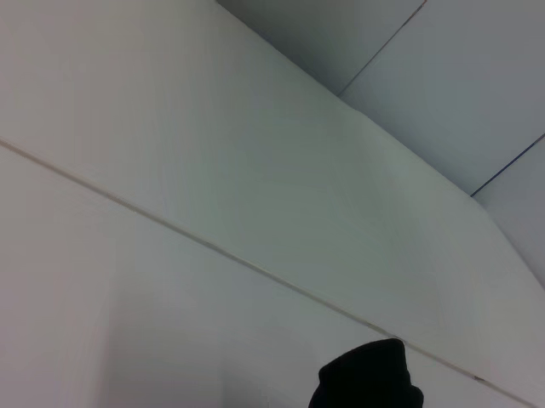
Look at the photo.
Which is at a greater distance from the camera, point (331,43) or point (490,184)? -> point (490,184)
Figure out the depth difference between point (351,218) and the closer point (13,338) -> approx. 34 cm
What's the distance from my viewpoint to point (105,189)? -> approx. 29 cm
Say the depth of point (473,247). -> approx. 79 cm
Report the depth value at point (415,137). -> approx. 104 cm
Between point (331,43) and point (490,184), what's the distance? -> approx. 48 cm
